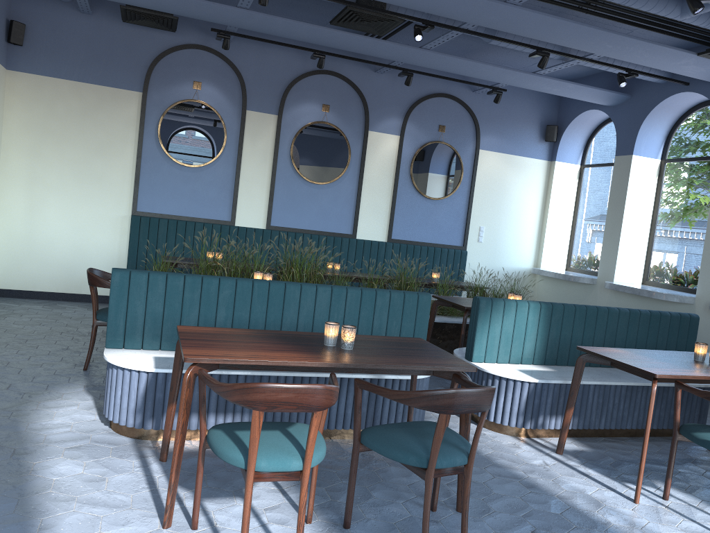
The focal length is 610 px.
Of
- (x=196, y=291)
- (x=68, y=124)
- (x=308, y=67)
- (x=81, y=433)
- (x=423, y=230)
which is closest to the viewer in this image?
(x=81, y=433)

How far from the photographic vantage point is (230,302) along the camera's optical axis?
159 inches

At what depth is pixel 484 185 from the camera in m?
9.33

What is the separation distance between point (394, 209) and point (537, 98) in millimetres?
2886

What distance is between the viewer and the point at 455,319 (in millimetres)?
6680

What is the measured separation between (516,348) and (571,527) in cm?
179

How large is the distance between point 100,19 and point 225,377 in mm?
5722

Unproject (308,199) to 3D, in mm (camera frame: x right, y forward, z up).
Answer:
(-637, 8496, 925)

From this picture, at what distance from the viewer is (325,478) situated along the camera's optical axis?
338 centimetres

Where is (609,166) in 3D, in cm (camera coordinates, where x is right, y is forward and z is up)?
(378, 911, 149)

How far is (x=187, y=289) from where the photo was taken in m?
3.94

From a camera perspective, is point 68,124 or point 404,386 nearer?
point 404,386

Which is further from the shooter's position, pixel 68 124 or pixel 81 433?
pixel 68 124

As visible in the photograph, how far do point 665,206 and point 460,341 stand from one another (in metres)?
4.24

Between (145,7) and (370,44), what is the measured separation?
2.45 m

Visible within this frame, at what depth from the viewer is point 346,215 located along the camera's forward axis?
28.5 feet

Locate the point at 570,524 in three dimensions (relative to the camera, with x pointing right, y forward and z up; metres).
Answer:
(1.11, 3.17, -1.33)

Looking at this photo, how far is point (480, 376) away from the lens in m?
4.60

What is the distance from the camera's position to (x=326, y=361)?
288 cm

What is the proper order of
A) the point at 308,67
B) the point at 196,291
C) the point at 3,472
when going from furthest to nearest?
the point at 308,67, the point at 196,291, the point at 3,472

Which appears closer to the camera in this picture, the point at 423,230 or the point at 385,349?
the point at 385,349

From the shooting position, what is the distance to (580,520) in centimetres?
324

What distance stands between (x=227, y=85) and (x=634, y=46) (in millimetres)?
4814
